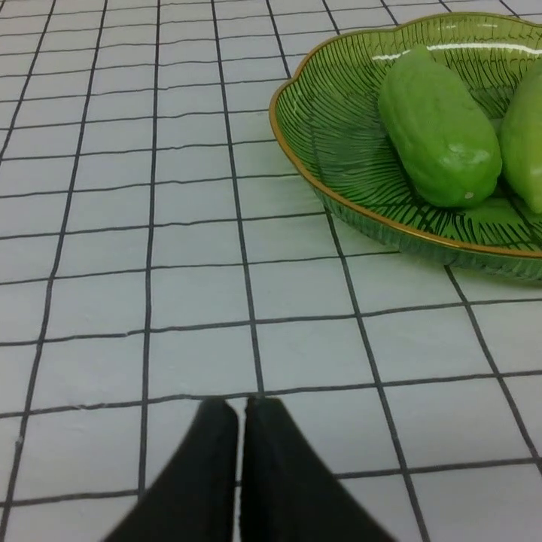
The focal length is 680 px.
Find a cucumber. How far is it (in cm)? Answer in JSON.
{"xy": [438, 126], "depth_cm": 34.1}
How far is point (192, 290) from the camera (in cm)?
32.3
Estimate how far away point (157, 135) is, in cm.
43.6
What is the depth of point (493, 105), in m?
0.432
